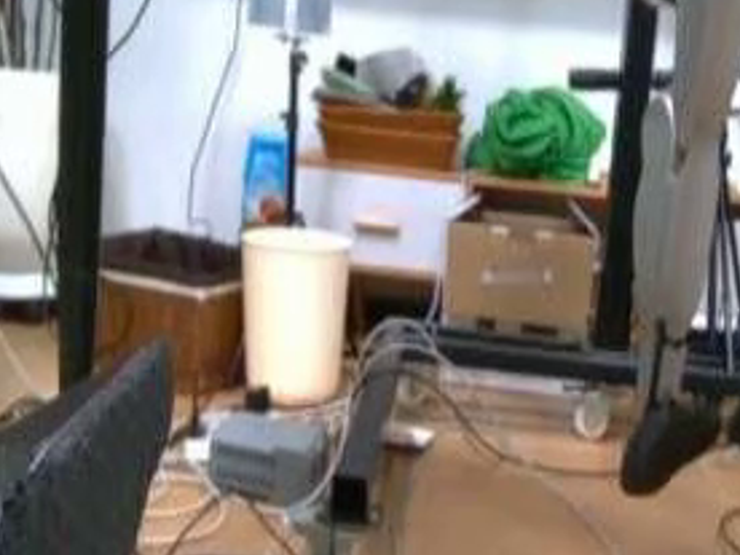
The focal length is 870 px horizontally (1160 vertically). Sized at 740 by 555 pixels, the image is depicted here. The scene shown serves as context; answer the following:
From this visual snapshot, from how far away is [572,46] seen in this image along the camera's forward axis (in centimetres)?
259.5

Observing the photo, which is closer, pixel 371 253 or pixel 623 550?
pixel 623 550

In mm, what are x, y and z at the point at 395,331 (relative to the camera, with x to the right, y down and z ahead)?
(64, 93, 1988)

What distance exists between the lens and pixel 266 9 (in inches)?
84.39

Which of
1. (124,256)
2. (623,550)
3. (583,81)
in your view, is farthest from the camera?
(124,256)

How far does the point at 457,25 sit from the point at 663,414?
1.66m

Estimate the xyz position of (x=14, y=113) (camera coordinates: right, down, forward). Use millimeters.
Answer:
(-912, -314, 2370)

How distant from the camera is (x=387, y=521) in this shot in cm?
149.0

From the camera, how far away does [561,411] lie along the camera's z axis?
2.07 metres

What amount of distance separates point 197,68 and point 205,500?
1.48 meters

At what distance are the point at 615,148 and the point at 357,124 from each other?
2.498 ft

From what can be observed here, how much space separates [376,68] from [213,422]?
3.287 ft

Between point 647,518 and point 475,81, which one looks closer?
point 647,518

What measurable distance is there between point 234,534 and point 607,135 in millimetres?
1591

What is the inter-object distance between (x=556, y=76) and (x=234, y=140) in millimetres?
998

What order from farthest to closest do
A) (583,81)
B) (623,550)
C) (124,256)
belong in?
1. (124,256)
2. (583,81)
3. (623,550)

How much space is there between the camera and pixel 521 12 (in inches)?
102.66

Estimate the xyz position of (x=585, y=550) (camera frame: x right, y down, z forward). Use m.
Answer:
(0.370, 0.348, 1.433)

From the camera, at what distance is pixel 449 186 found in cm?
236.1

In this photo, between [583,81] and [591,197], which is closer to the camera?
[583,81]

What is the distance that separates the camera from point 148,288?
2.02 meters

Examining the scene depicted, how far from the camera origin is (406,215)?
94.07 inches

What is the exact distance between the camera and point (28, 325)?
2.41 m
